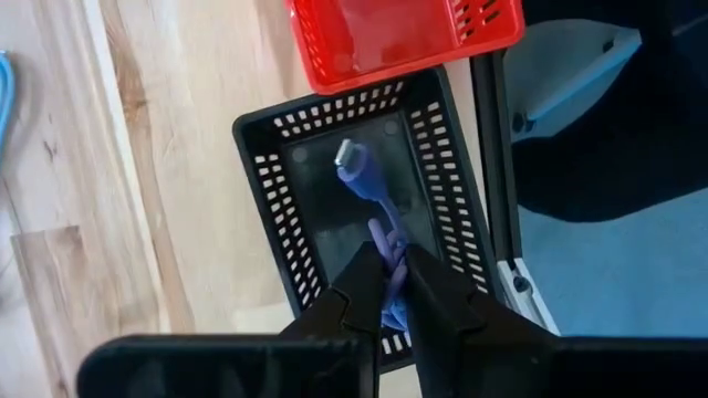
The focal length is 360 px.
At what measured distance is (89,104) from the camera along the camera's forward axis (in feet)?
0.740

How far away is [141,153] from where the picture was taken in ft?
0.759

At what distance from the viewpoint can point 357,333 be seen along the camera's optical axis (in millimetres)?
58

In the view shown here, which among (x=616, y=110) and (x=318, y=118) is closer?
(x=318, y=118)

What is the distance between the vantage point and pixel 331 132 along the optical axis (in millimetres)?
238

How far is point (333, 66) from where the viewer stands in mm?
226

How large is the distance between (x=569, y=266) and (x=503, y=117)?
1.114 m

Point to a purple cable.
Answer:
(363, 174)

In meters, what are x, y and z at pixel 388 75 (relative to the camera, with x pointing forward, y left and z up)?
(0.180, -0.016, 0.064)

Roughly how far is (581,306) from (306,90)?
128.1 cm

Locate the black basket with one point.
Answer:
[282,216]

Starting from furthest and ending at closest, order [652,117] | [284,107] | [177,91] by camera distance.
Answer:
[652,117] → [177,91] → [284,107]

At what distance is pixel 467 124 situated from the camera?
0.796 feet

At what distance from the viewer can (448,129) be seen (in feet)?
0.659

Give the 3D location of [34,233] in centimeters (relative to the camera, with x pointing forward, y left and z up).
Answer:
(23.2, 21.0, -2.0)

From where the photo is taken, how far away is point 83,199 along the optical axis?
0.760 ft

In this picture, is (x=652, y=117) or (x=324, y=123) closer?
(x=324, y=123)

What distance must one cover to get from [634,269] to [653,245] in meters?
0.098

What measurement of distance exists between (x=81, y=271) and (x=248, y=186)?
12.5 centimetres
